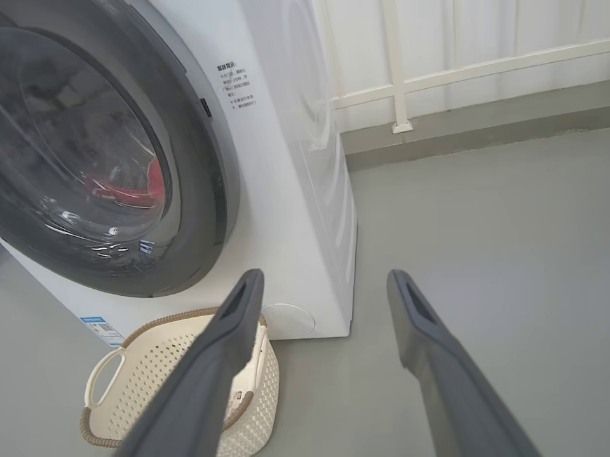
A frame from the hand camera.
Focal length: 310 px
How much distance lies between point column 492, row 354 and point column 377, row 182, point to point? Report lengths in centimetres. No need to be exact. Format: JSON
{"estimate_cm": 60}
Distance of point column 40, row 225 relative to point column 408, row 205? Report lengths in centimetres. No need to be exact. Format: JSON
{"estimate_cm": 76}
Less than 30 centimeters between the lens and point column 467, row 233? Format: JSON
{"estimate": false}
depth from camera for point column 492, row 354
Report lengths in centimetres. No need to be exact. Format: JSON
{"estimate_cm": 46}
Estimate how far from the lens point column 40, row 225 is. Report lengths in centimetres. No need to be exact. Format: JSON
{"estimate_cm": 47}
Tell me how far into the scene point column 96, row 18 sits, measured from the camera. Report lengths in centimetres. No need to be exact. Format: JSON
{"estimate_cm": 26}
